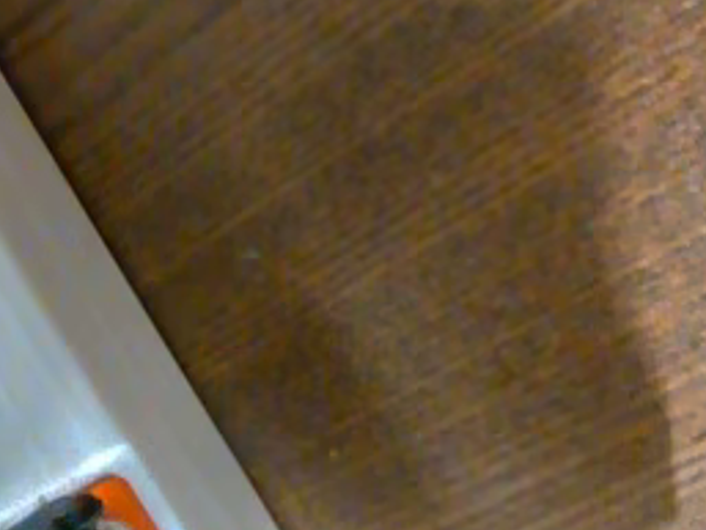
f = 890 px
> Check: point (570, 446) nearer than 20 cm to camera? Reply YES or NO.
YES
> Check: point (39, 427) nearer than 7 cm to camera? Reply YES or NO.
NO
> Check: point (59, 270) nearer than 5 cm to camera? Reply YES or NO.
NO
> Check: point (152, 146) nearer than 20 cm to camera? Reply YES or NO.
YES
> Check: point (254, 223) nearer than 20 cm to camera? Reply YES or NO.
YES
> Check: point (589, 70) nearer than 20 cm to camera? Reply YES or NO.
YES
